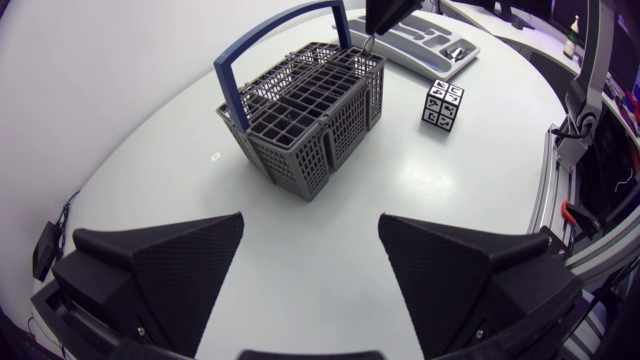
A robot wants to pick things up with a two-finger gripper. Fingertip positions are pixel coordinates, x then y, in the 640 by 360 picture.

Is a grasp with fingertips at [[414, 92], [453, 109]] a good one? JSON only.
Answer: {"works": false, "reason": "finger_hits_object"}

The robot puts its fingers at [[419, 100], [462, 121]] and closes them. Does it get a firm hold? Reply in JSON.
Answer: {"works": true}

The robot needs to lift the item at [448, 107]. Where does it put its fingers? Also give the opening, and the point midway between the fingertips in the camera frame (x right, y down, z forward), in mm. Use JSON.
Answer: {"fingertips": [[423, 96], [463, 113]], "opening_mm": 80, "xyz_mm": [237, -104, 347]}

